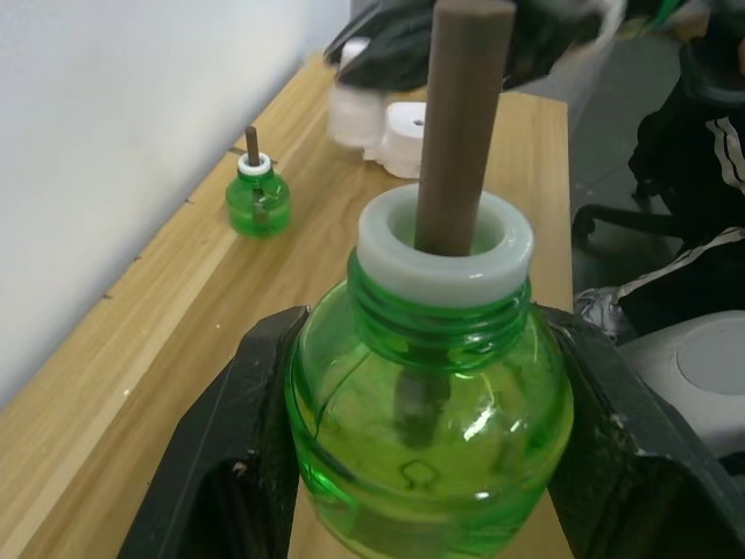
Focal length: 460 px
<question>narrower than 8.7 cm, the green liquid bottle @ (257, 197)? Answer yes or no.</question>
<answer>Yes.</answer>
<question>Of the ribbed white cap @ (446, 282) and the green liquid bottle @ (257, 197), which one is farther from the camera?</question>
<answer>That's the green liquid bottle.</answer>
